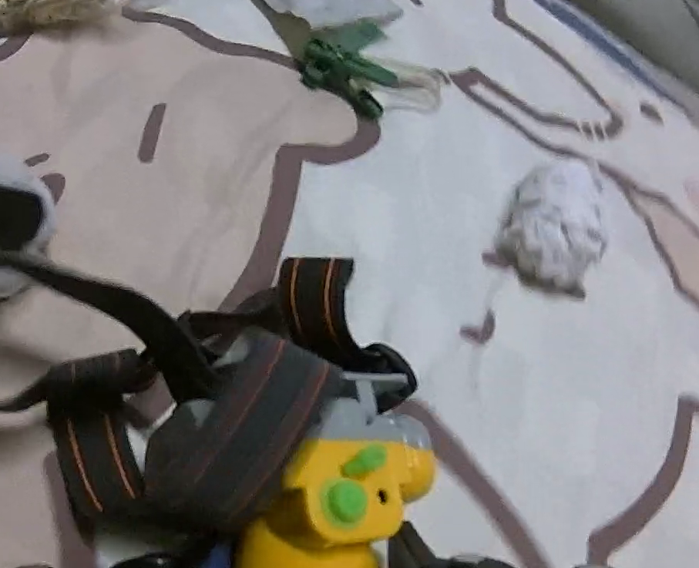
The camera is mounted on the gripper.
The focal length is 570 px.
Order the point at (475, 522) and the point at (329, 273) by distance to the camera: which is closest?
the point at (329, 273)
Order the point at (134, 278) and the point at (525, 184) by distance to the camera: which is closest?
the point at (134, 278)
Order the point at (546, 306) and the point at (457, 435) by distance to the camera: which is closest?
the point at (457, 435)
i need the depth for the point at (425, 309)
I'd say 228 millimeters.
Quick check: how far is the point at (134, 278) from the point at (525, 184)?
Somewhere around 194 millimeters.
